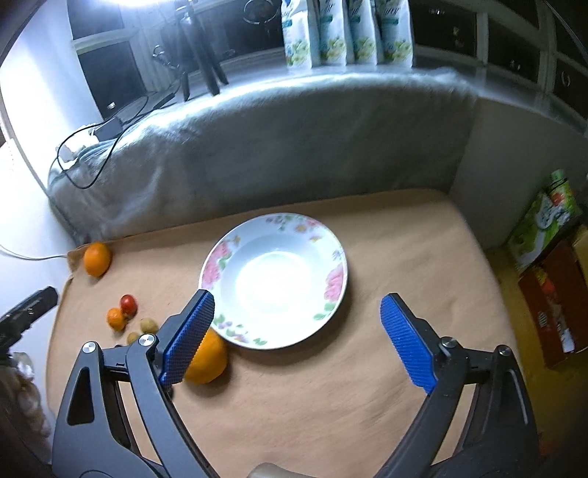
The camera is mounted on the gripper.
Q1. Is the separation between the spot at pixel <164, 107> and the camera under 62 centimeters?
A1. Yes

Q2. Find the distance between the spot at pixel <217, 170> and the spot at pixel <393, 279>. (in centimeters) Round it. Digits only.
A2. 26

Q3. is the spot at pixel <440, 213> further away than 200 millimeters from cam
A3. Yes

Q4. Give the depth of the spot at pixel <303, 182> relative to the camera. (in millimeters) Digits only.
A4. 311

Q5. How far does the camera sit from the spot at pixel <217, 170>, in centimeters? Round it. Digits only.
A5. 28

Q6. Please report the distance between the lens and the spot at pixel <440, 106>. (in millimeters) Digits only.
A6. 209

